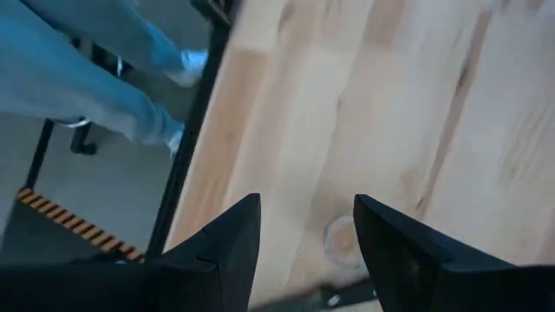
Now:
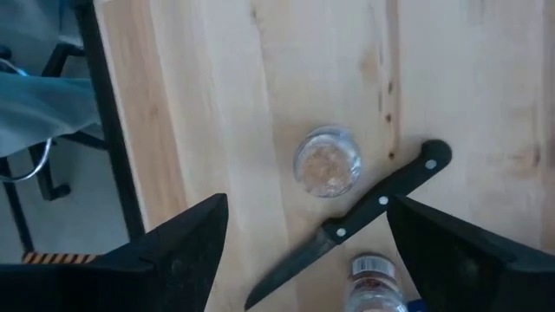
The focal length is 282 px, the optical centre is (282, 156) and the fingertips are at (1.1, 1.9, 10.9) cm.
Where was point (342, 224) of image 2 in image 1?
[337, 294]
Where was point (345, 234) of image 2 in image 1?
[335, 304]
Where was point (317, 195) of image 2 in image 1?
[332, 259]
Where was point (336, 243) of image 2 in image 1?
[324, 308]
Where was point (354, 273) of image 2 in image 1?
out of view
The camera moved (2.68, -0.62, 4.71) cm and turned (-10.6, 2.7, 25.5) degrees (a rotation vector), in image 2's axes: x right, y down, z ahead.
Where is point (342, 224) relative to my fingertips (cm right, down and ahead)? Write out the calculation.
In image 1: (337, 294)
Lens distortion: small
Without the rotation = (337, 294) rotated by (10.6, -2.7, -25.5) degrees = (360, 204)
Shift in y = 204 − 224 = -20 px
Pixels from centre = 204 − 156 = 48 px
Depth = (focal length × move down − pixels from centre × move ahead) / shift = (282 × (-0.62) − 48 × 4.71) / (-20) = (-174.84 − 226.08) / (-20) = -400.92 / (-20) = 20.0 cm
Right of the camera = (x − centre x) × depth / focal length = (342 − 282) × 20.0 / 282 = 4.3 cm
Down from the camera = (y − centre y) × depth / focal length = (224 − 156) × 20.0 / 282 = 4.8 cm
From the fingertips = (right, down, depth) − fingertips = (4.3, 4.8, 20.0) − (1.1, 1.9, 10.9) = (3.2, 2.9, 9.1) cm
Between the fingers? no
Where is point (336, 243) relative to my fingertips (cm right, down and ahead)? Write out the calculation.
In image 1: (324, 308)
Lens distortion: small
Without the rotation = (324, 308) rotated by (10.6, -2.7, -25.5) degrees = (354, 220)
Shift in y = 220 − 243 = -23 px
Pixels from centre = 220 − 156 = 64 px
Depth = (focal length × move down − pixels from centre × move ahead) / shift = (282 × (-0.62) − 64 × 4.71) / (-23) = (-174.84 − 301.44) / (-23) = -476.28 / (-23) = 20.7 cm
Right of the camera = (x − centre x) × depth / focal length = (336 − 282) × 20.7 / 282 = 4.0 cm
Down from the camera = (y − centre y) × depth / focal length = (243 − 156) × 20.7 / 282 = 6.4 cm
From the fingertips = (right, down, depth) − fingertips = (4.0, 6.4, 20.7) − (1.1, 1.9, 10.9) = (2.9, 4.5, 9.8) cm
Between the fingers? no
